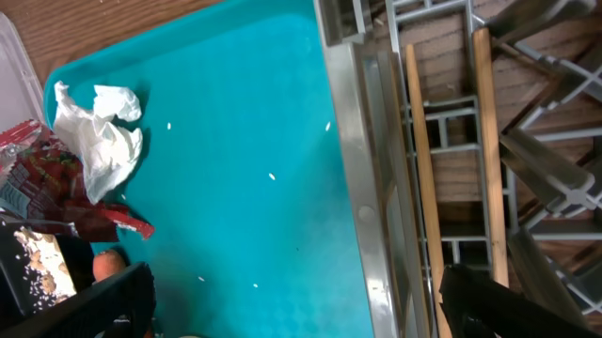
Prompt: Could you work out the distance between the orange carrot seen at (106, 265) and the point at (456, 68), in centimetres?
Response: Roughly 34.2 centimetres.

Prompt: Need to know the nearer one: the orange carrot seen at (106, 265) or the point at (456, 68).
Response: The nearer one is the point at (456, 68).

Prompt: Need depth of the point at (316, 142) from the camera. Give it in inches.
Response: 8.1 inches or so.

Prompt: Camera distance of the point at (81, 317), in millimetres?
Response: 64 millimetres or so.

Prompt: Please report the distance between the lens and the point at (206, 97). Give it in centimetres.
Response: Somewhere near 23.0 centimetres.

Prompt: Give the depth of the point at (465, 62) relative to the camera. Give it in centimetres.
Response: Estimated at 16.4 centimetres.

